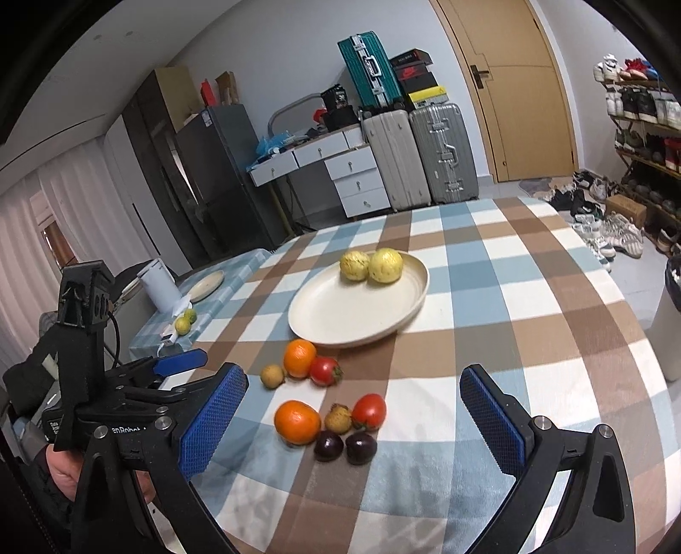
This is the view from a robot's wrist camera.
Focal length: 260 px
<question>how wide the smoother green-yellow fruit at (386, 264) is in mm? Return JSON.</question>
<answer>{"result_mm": 48}</answer>
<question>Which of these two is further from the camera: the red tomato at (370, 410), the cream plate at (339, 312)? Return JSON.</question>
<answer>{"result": "cream plate"}</answer>
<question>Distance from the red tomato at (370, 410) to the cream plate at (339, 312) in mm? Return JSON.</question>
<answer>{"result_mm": 178}</answer>
